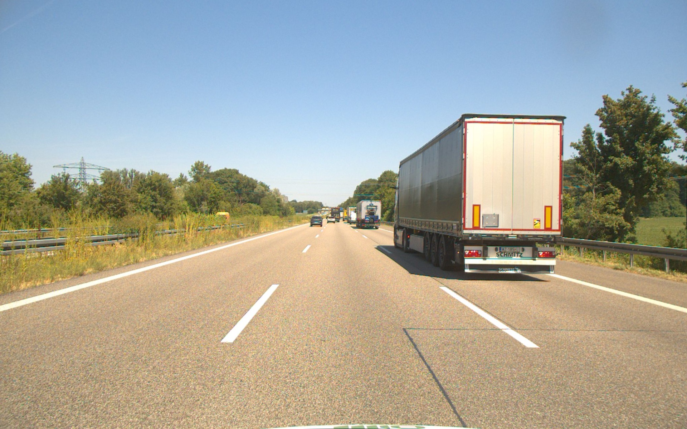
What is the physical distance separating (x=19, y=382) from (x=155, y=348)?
1.63 meters

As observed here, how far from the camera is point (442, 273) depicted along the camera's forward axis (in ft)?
54.2

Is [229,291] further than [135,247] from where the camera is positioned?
No

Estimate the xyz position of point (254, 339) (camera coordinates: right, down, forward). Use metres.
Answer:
(-1.20, 1.56, 7.35)

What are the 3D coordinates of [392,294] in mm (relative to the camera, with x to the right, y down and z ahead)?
(901, 1634, 11928)

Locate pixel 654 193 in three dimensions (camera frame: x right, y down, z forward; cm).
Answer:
(1646, -88, 3115)

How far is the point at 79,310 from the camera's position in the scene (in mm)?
9357

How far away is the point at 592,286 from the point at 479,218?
130 inches

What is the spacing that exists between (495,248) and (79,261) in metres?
11.3

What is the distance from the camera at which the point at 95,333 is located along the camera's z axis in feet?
24.6

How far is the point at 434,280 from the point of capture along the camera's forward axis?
578 inches

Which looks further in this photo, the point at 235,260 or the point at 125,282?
the point at 235,260

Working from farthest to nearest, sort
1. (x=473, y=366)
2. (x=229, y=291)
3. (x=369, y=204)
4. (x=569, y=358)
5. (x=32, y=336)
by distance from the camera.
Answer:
(x=369, y=204) > (x=229, y=291) > (x=32, y=336) > (x=569, y=358) > (x=473, y=366)

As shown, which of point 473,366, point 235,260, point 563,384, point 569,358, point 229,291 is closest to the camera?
point 563,384

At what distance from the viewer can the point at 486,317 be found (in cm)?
906

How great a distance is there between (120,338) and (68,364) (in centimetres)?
138

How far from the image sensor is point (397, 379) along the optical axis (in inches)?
219

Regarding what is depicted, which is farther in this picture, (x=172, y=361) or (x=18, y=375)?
(x=172, y=361)

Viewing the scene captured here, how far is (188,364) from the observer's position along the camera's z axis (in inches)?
240

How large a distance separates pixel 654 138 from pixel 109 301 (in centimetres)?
3028

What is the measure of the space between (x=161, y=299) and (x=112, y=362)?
4.70 metres

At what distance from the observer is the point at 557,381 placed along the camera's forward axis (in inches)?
217

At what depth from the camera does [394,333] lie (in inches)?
306
